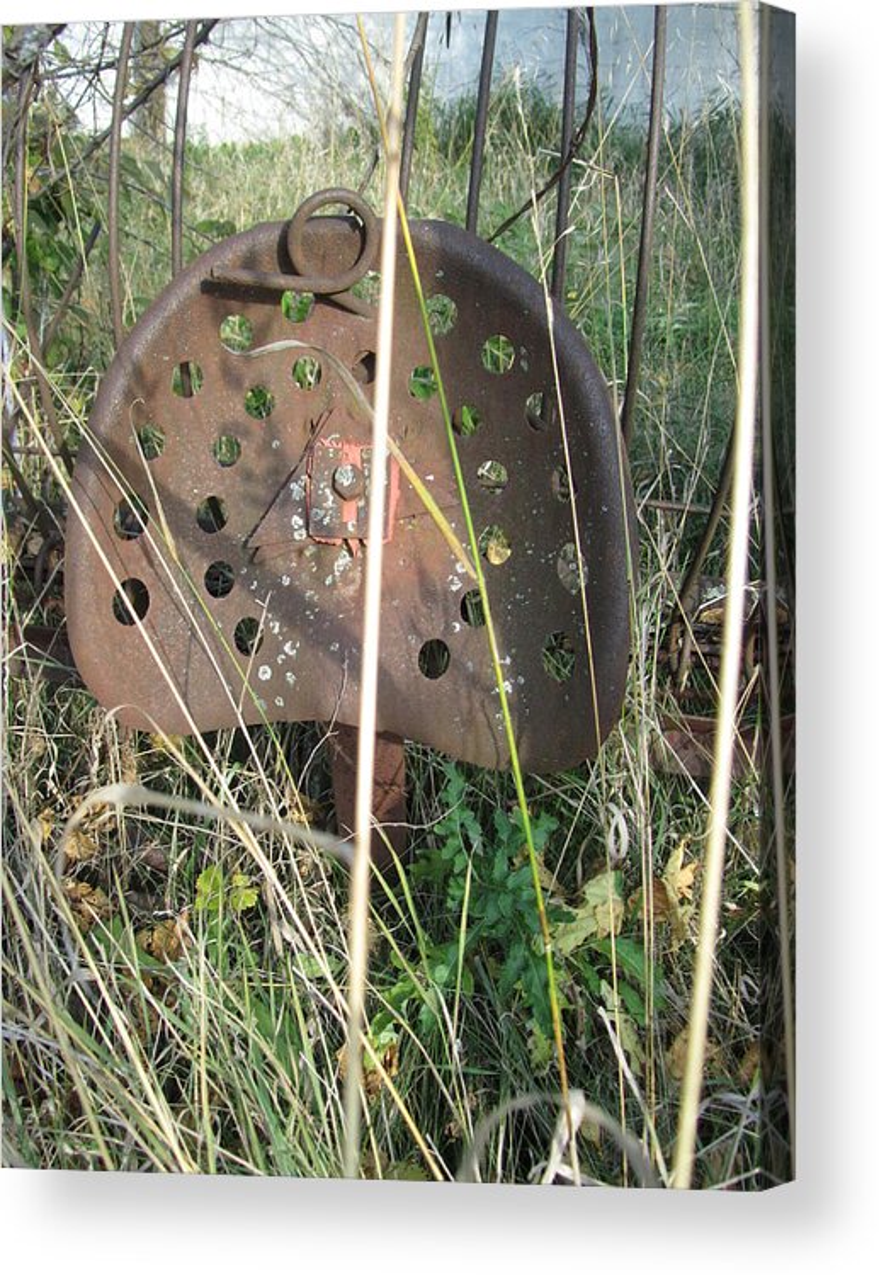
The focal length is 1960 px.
Does the old farm equipment located at (296, 492) fall at a range of less than 400 centimetres from the camera? Return JSON.
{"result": true}
Tell me the distance between the camera and the curled metal loop located at (303, 262). Measure in cm. Round it. Return JSON.
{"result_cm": 149}
How far is point (716, 238) from where the picture was taken? Measure in cm. Round it. Return JSON.
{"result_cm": 168}
Need depth of point (194, 708) from the camera. Measure in cm. Round it. Return JSON.
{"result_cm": 154}
I want to know how far the curled metal loop located at (303, 262) is from the old farm equipment located at (296, 492). Measure in cm. Round it. Return JSON.
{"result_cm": 18}
Give me the direct distance from point (716, 238) to point (194, 708). Measure in cm. Round it. Return JSON.
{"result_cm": 60}
